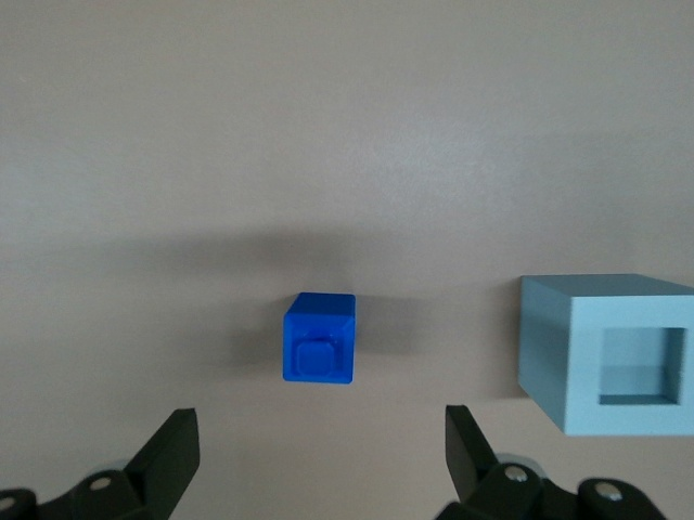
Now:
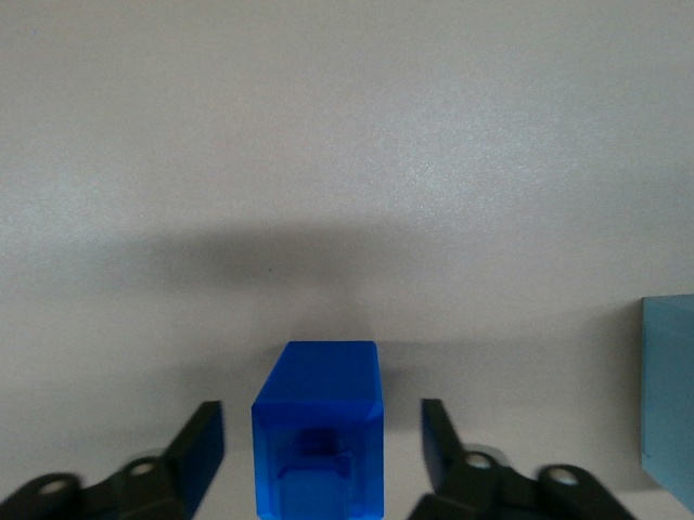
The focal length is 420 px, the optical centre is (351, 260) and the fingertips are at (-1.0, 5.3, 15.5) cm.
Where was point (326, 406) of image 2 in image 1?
[323, 316]
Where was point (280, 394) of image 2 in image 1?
[300, 311]
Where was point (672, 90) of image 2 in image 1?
[544, 150]
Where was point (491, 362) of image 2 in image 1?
[426, 311]
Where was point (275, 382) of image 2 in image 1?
[296, 307]
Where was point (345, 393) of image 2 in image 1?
[334, 312]
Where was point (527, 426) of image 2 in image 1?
[445, 353]
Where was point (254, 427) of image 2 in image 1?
[285, 325]
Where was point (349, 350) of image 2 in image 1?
[338, 297]
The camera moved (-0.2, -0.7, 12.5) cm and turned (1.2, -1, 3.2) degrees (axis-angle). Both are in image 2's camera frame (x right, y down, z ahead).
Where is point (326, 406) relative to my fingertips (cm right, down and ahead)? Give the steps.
Match in image 1: (323, 316)
Lens distortion: small
Corrected for the turn = (323, 316) rotated by (-1.2, 1, -3.2) degrees = (334, 326)
Parallax in y = 326 - 406 = -80 px
Pixels from centre = 326 - 260 = 66 px
Depth = (focal length * move down - pixels from centre * move ahead) / parallax = (420 * (-0.7) - 66 * 12.5) / (-80) = (-294 - 825) / (-80) = -1119 / (-80) = 14.0 cm
Right of the camera = (x - centre x) * depth / focal length = (326 - 351) * 14.0 / 420 = -0.8 cm
Down from the camera = (y - centre y) * depth / focal length = (406 - 260) * 14.0 / 420 = 4.9 cm
Offset = (right, down, depth) - fingertips = (-0.8, 4.9, 14.0) - (-1.0, 5.3, 15.5) = (0.2, -0.4, -1.5) cm
Would the fingertips close on that exact spot? yes
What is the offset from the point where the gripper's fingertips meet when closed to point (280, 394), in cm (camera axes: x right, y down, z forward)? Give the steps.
Match in image 1: (300, 311)
Lens distortion: small
Corrected for the turn = (300, 311) rotated by (-1.2, 1, -3.2) degrees = (310, 322)
Parallax in y = 322 - 394 = -72 px
Pixels from centre = 322 - 260 = 62 px
Depth = (focal length * move down - pixels from centre * move ahead) / parallax = (420 * (-0.7) - 62 * 12.5) / (-72) = (-294 - 775) / (-72) = -1069 / (-72) = 14.8 cm
Right of the camera = (x - centre x) * depth / focal length = (280 - 351) * 14.8 / 420 = -2.5 cm
Down from the camera = (y - centre y) * depth / focal length = (394 - 260) * 14.8 / 420 = 4.7 cm
Offset = (right, down, depth) - fingertips = (-2.5, 4.7, 14.8) - (-1.0, 5.3, 15.5) = (-1.5, -0.6, -0.7) cm
Would the fingertips close on that exact spot? yes
